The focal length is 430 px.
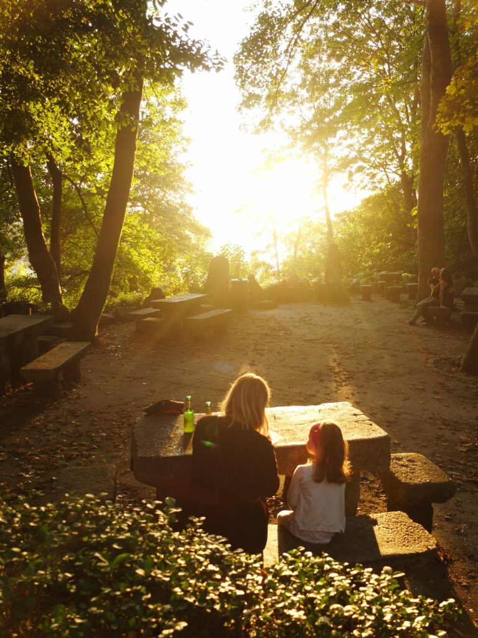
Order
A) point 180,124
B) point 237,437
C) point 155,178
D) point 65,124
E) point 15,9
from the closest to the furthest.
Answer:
point 237,437 < point 15,9 < point 65,124 < point 180,124 < point 155,178

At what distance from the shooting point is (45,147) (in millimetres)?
11125

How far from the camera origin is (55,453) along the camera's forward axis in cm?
576

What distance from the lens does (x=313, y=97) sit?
96.1 ft

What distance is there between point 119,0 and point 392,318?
1302 cm

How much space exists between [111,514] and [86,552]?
0.23 metres

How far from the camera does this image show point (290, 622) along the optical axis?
73.2 inches

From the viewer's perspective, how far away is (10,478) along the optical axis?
199 inches

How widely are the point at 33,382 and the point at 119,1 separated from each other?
20.2 feet

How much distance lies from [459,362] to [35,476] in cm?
861

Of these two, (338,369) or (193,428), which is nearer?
(193,428)

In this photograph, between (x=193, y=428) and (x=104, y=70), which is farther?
(x=104, y=70)

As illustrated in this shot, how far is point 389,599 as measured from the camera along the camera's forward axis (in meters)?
2.07

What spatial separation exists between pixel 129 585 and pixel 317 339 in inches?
449

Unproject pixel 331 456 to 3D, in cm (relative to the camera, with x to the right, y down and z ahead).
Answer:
(73, 109, 344)

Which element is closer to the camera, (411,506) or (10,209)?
(411,506)

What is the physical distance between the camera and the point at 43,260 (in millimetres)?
13102

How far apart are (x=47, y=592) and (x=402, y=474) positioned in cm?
340

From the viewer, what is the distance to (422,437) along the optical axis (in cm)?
638

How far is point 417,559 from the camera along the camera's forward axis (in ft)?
11.5

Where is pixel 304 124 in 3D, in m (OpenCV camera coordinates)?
(4.50, -13.42, 30.06)

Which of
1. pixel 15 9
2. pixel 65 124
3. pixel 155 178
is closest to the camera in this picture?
pixel 15 9

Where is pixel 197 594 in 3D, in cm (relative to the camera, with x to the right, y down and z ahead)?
(-17, 114, 181)
